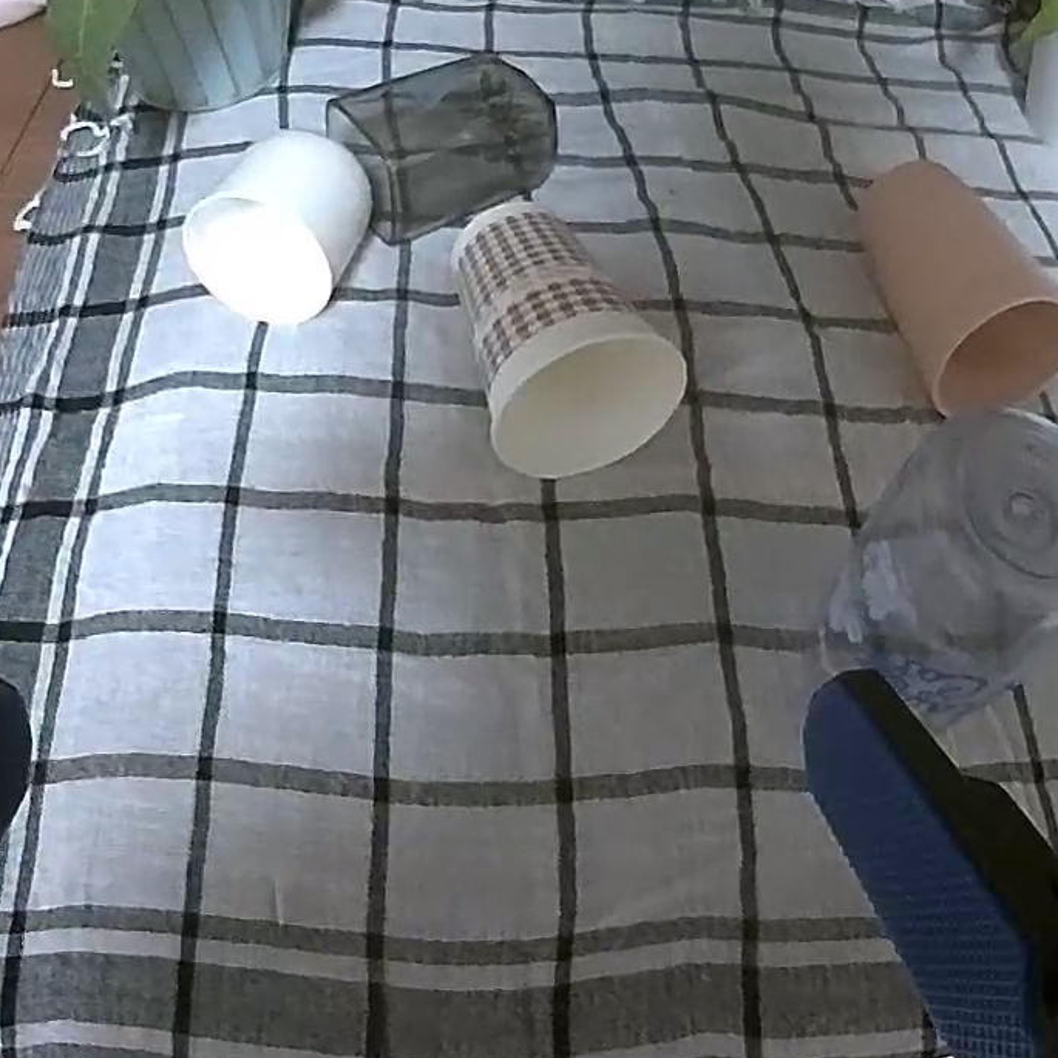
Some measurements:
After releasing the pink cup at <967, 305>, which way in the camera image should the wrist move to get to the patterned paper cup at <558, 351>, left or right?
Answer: left
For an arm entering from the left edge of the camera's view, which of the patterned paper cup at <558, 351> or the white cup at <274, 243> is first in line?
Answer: the white cup
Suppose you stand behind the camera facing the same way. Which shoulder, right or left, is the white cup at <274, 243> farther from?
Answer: right
